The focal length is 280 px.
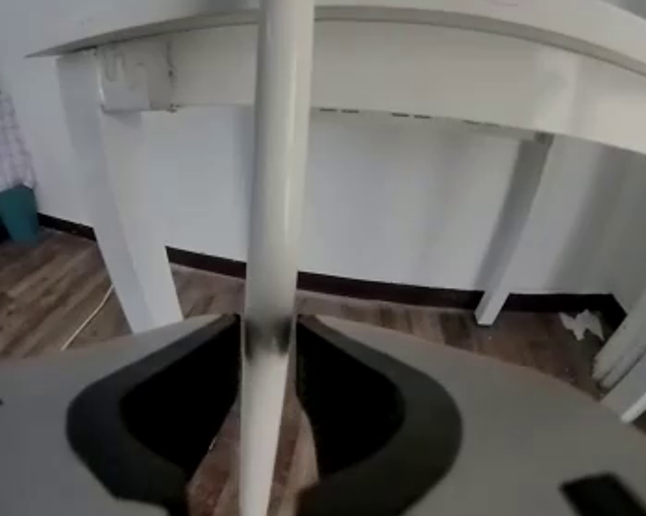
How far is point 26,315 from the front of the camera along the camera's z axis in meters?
0.678

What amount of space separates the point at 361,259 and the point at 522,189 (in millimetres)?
510

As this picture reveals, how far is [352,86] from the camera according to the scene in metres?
0.133

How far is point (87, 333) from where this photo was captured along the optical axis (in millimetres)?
707

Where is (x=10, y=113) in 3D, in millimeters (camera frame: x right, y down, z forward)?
(-1435, -581, 684)

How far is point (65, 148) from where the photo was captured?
0.790 meters

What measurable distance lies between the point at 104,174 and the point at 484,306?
1.042m

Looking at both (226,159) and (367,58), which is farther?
(226,159)

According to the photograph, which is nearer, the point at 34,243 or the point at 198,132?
the point at 198,132

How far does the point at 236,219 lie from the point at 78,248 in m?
0.809

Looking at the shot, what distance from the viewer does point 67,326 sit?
705 millimetres

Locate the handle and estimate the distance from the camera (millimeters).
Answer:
(276,86), 85 millimeters

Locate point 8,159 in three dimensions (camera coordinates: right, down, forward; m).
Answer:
(-1.498, -0.376, 0.778)

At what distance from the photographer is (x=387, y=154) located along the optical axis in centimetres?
70.1

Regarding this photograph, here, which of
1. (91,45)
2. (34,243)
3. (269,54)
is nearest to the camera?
(269,54)

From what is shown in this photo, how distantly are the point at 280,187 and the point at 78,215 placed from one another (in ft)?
4.641

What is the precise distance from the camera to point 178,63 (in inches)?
5.24

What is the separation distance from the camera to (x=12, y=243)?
904 mm
